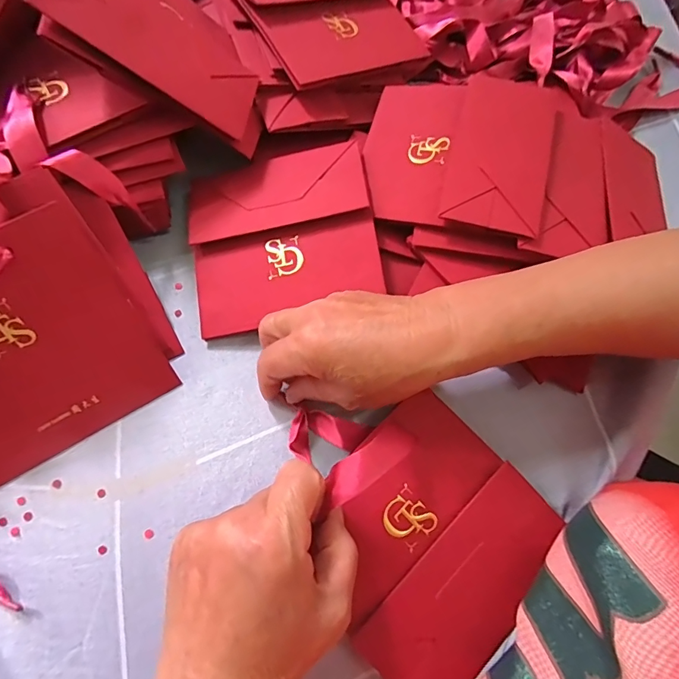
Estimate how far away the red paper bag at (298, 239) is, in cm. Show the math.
Edge pixels: (194, 262), (374, 222)
True span ≈ 14.0 cm
Apparent span = √((374 - 194)² + (262 - 222)²) = 184 px
Focal length ≈ 440 px
Distance from the camera = focal length × true span / apparent span = 440 × 14.0 / 184 = 33.5 cm
